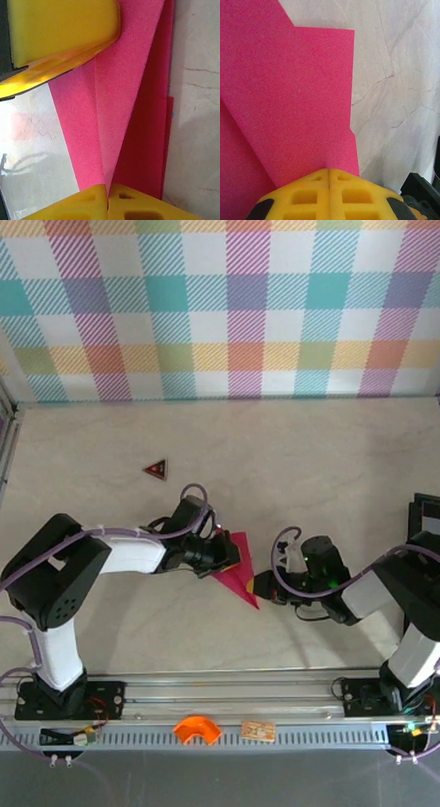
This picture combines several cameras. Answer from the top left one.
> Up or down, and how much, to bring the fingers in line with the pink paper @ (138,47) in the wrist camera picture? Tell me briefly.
Should be 0.052 meters up.
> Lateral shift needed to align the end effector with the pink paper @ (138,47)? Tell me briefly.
Probably 0.010 meters right.
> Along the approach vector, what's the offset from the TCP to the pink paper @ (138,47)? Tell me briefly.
Close to 0.017 meters.
